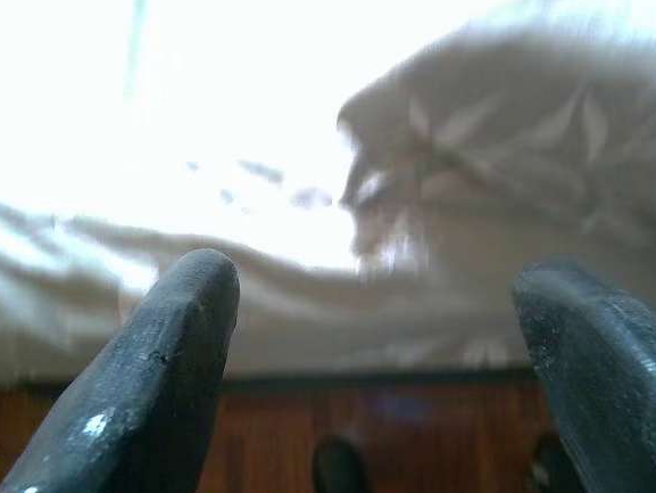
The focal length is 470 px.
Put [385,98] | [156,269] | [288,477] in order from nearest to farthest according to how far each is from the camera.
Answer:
[385,98], [156,269], [288,477]

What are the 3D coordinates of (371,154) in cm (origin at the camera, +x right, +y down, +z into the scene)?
(2.3, -4.9, 24.3)

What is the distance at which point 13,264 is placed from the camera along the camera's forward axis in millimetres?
263

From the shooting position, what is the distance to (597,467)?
0.231 feet

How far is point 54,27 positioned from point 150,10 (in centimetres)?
6.2

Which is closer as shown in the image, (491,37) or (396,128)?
(491,37)

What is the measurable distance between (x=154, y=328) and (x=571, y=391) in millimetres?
70

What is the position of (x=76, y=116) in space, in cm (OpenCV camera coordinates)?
(-15.1, -7.8, 27.9)

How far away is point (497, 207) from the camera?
9.55 inches

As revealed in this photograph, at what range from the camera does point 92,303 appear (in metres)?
0.27

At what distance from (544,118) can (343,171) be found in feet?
0.36

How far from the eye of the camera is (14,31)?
0.30m

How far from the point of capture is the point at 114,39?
29.4 centimetres

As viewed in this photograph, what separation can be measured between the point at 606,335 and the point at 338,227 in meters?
0.19

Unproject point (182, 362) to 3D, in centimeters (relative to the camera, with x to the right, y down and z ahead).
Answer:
(-2.1, 1.7, 6.7)

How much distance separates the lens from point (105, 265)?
0.26 metres

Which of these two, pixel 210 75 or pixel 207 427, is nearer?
pixel 207 427

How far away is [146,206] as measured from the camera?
10.29 inches

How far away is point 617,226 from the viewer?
23.4 cm

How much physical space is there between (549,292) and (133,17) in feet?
1.03

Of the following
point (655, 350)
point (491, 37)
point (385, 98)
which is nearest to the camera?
point (655, 350)

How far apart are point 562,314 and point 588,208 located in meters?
0.18
